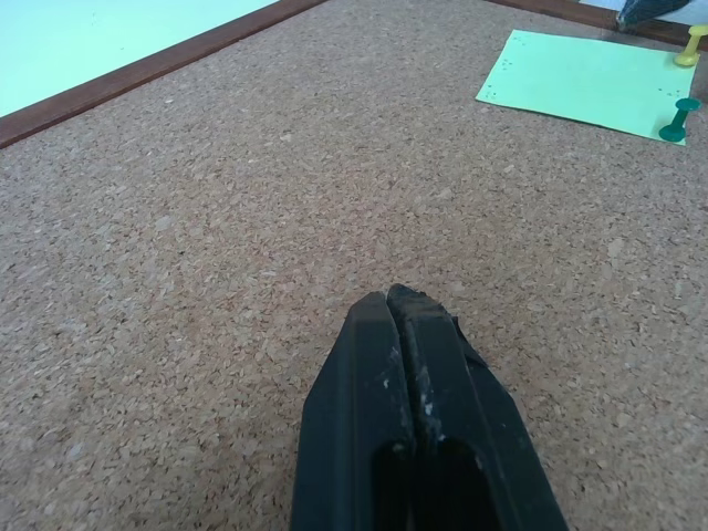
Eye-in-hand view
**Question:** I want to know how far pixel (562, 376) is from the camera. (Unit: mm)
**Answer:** 96mm

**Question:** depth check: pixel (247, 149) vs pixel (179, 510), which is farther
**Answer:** pixel (247, 149)

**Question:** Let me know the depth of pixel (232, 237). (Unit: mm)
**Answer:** 126mm

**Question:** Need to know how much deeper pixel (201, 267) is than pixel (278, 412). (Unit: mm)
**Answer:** 26mm

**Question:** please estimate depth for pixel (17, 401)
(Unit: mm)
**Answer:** 96mm

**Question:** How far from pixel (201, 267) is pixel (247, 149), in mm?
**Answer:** 53mm

